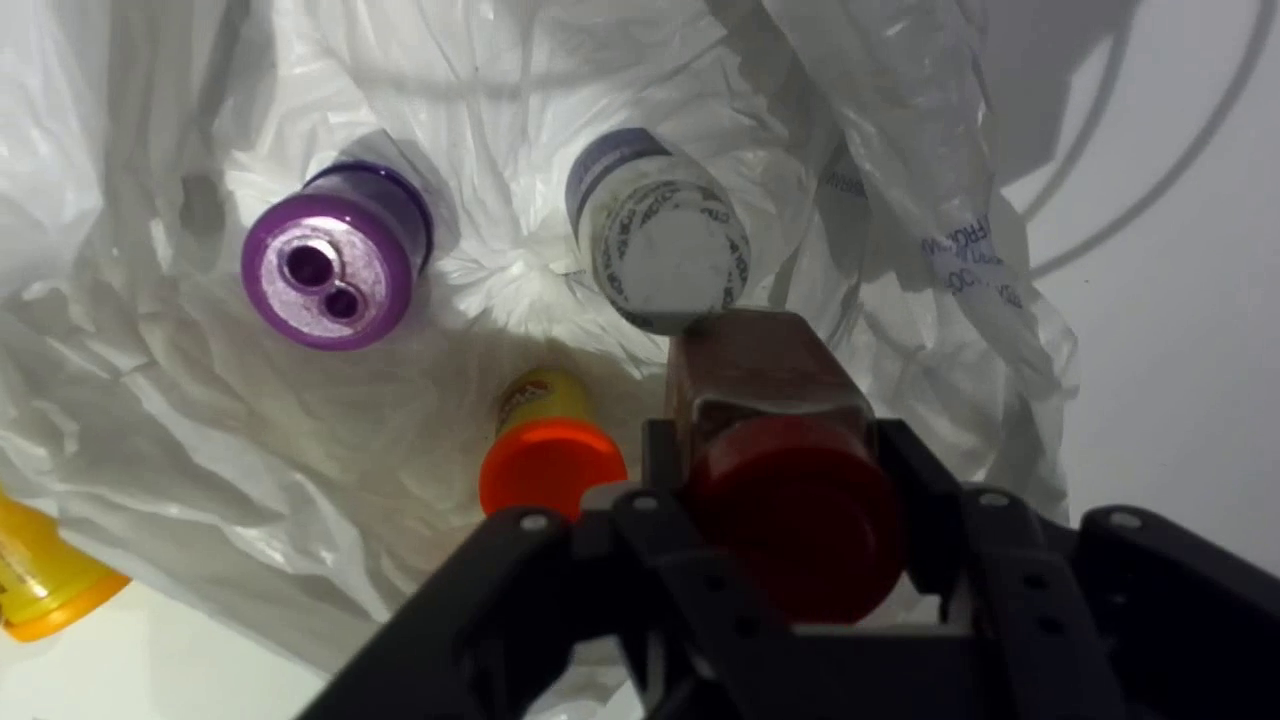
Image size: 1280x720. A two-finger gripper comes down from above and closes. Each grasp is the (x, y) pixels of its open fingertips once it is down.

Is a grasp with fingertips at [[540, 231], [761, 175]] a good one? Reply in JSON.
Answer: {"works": true}

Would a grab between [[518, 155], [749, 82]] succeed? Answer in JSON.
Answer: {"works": false, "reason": "slips"}

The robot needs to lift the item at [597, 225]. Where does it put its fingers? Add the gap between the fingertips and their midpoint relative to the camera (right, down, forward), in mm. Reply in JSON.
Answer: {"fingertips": [[559, 273], [752, 176]], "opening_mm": 63, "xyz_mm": [3, -41, 215]}

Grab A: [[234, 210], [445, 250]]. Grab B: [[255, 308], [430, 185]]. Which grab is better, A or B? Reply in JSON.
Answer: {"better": "A", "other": "blocked"}

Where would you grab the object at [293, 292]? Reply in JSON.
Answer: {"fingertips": [[226, 195], [444, 293]]}

